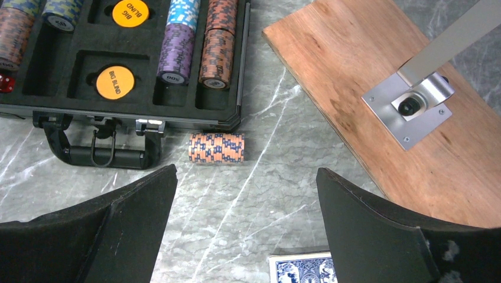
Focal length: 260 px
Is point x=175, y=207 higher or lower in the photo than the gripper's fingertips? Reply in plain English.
Point x=175, y=207 is lower in the photo.

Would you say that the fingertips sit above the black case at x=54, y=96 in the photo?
No.

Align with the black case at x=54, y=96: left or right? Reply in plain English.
Hmm, left.

